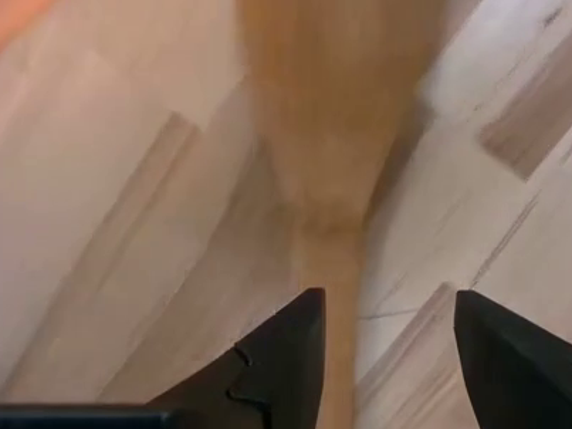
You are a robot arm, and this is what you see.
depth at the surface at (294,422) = 72mm.
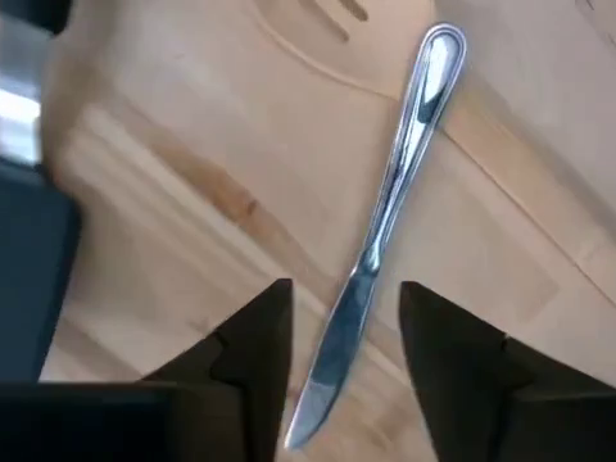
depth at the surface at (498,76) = 223mm.
